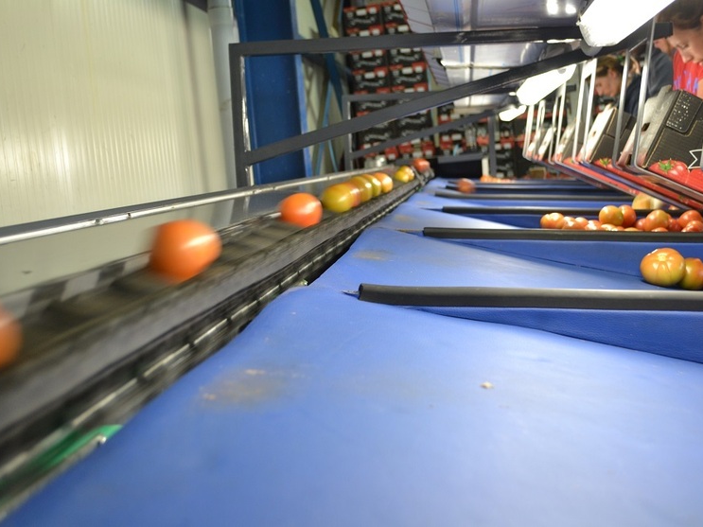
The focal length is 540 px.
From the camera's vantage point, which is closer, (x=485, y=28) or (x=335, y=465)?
(x=335, y=465)

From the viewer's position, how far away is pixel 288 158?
5.57 metres

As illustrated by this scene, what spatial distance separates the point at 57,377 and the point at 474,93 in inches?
107

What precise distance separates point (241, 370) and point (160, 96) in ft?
13.3

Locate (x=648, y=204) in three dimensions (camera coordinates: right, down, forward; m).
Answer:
(2.10, -0.42, 3.84)

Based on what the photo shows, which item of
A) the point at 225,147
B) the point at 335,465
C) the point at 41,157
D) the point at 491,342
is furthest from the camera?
the point at 225,147

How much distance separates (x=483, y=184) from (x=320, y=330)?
5.07 m

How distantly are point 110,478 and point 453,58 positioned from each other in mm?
3336

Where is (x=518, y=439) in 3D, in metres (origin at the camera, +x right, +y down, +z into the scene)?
(0.23, 0.24, 0.75)

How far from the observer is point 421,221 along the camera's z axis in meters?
2.90

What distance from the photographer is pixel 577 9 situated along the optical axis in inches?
88.5

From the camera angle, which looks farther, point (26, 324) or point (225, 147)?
point (225, 147)

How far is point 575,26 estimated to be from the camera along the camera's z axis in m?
2.44

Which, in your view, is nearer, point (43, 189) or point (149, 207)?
point (149, 207)

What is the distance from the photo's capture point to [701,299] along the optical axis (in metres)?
1.24

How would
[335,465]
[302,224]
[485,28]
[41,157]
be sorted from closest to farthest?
[335,465]
[302,224]
[485,28]
[41,157]

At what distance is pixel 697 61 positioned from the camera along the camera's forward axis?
16.5 ft

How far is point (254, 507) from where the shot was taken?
584 mm

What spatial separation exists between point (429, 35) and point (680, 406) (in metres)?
2.14

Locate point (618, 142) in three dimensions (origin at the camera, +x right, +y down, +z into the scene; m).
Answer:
(1.39, -0.63, 2.83)

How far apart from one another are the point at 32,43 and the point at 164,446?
10.5 feet

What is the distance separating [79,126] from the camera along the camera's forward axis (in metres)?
3.40

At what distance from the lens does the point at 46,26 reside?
10.3 ft
